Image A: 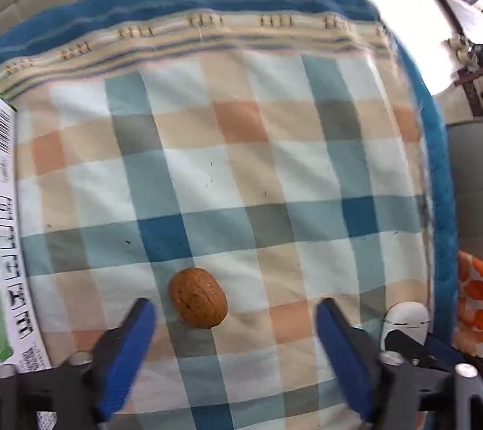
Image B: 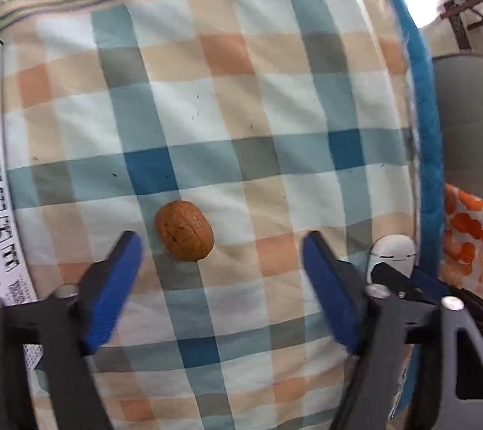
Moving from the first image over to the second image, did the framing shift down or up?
Down
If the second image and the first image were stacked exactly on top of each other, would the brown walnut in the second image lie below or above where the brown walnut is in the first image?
Above
